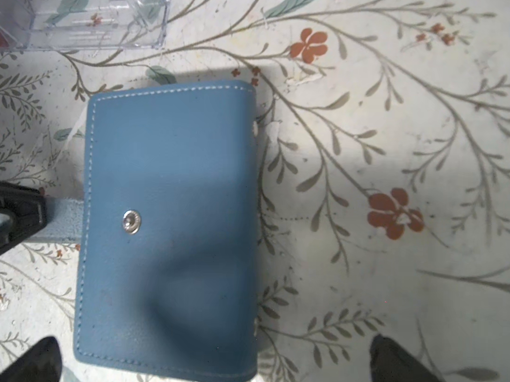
Input: If only the right half of the picture were blacked out, would the holder @ <168, 232> be mostly blacked out too?
A. no B. yes
Output: A
Input: Swinging the camera left or right would put the holder @ <168, 232> closer to the centre of view. Which is it?
A. right B. left
Output: B
